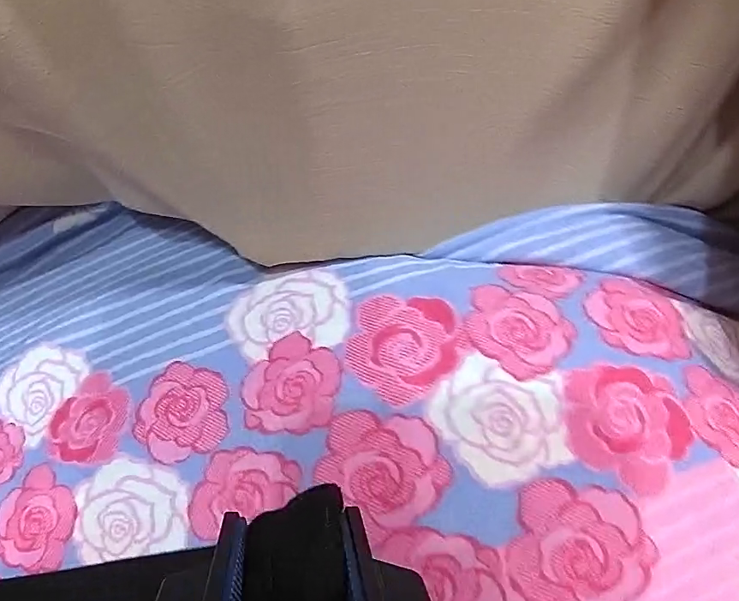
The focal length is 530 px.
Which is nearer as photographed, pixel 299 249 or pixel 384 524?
pixel 384 524

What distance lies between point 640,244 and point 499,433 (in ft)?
0.316

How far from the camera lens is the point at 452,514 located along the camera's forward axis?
0.393 ft

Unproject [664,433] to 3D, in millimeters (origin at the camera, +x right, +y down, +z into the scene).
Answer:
(84, 32, 129)

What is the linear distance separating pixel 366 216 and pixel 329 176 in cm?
1.9

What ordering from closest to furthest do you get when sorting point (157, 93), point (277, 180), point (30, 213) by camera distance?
point (157, 93) → point (277, 180) → point (30, 213)

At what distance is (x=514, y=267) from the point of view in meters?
0.171

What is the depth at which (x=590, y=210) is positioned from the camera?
0.187m

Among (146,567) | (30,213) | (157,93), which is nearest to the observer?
(146,567)

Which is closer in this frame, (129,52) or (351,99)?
(129,52)

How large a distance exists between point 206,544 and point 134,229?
0.136m

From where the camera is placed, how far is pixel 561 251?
17.4 cm

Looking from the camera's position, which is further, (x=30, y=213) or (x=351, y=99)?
(x=30, y=213)

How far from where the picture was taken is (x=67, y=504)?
13.0cm

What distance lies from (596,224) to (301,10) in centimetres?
12.3

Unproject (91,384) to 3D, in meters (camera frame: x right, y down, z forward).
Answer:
(-0.092, 0.026, 0.158)

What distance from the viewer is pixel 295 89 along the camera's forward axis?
149 mm

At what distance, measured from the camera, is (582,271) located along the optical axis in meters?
0.168

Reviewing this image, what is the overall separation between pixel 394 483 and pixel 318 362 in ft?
0.145

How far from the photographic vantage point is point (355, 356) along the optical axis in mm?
154

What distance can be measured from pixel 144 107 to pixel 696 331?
0.612 ft

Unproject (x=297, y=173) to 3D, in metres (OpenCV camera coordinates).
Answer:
(-0.022, -0.042, 0.168)

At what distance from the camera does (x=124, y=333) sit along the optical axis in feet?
0.558
